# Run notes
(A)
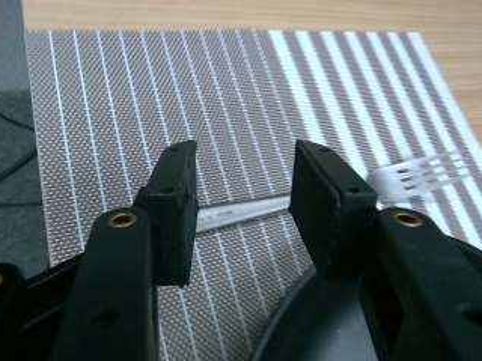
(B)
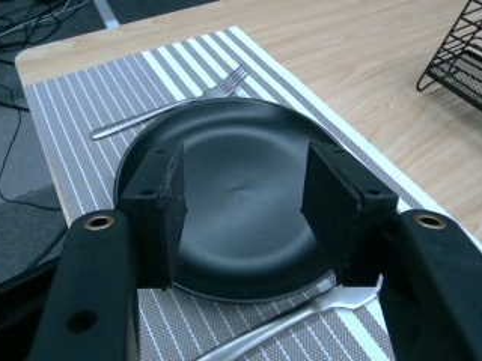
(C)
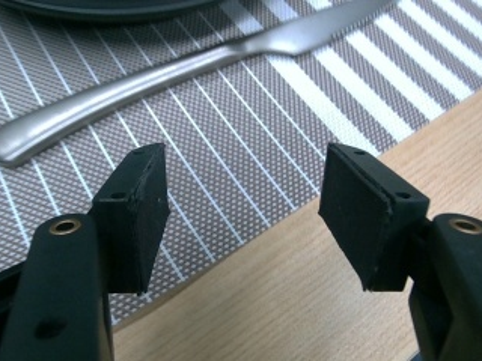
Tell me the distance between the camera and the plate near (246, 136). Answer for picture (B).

0.338 meters

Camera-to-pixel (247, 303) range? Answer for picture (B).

0.225 meters

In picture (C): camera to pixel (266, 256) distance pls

0.123 meters

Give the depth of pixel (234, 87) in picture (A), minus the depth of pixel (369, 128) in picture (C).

0.053 meters

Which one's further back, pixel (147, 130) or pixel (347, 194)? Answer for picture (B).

Pixel (147, 130)

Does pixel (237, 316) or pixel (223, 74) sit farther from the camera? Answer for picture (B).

Pixel (223, 74)

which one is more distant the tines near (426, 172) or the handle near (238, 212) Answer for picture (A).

The tines

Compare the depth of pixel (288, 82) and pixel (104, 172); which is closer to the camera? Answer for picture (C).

Pixel (104, 172)

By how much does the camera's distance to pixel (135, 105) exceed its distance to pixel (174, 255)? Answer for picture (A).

0.096 meters

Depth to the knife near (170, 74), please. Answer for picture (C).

0.143 meters

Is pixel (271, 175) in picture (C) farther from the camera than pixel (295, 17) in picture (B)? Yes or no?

No

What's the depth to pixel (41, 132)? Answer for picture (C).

0.126 meters

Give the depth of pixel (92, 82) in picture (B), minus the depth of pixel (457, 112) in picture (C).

0.228 meters

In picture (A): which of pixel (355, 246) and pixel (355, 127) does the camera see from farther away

Pixel (355, 127)

